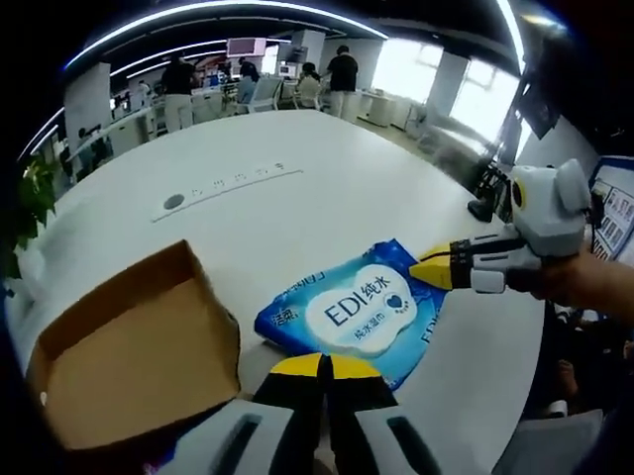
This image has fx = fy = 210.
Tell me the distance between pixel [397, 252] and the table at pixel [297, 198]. approx. 18.0 centimetres
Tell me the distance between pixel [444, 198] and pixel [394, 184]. approx. 13.5 centimetres
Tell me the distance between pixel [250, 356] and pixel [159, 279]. approx. 11.8 centimetres
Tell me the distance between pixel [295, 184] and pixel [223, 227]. approx. 15.0 centimetres
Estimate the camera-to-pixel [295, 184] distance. approx. 34.3 centimetres
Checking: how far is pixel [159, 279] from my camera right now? approx. 15.7 centimetres
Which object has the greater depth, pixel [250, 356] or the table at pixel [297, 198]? the table at pixel [297, 198]
